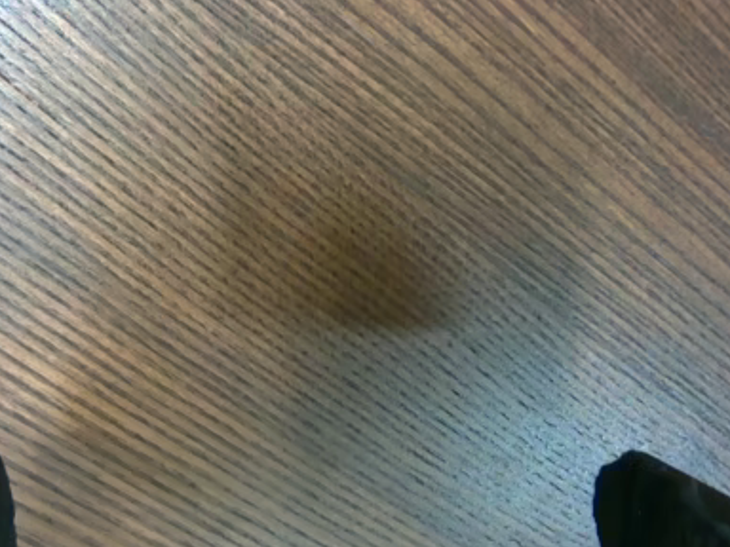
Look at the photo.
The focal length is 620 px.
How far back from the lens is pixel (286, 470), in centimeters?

That's 12.3 cm.

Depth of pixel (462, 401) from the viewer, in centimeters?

12.8 cm.

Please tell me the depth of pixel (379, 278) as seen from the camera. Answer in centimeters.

Maybe 11.7 cm.

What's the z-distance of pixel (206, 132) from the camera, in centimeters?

About 10.3 cm from the camera.

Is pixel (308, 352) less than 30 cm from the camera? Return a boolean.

true

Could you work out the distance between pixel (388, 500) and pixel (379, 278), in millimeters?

I'd say 49 mm.

